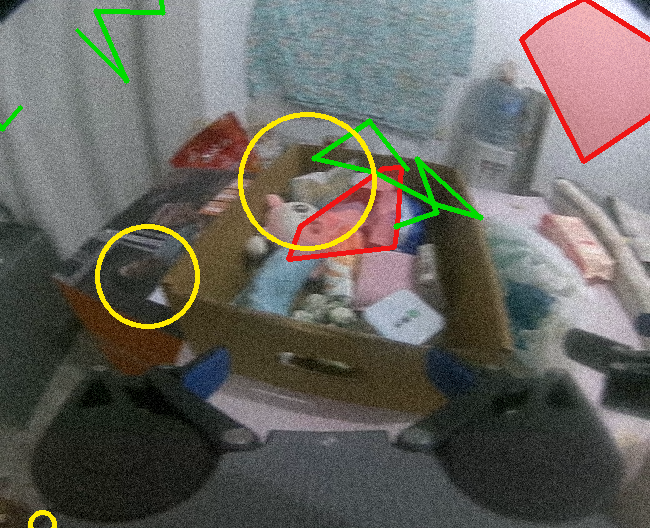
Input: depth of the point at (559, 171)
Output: 156.8 cm
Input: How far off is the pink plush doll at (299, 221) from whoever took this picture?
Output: 38.0 cm
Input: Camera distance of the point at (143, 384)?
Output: 8.2 cm
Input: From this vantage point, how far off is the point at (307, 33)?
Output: 132.7 cm
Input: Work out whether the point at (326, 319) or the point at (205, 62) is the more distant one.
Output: the point at (205, 62)
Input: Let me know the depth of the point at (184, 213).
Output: 62.8 cm
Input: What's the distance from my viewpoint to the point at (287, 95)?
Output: 160.2 cm
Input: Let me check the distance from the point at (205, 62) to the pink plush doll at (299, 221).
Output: 129.8 cm
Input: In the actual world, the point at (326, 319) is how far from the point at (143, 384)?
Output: 25.2 cm
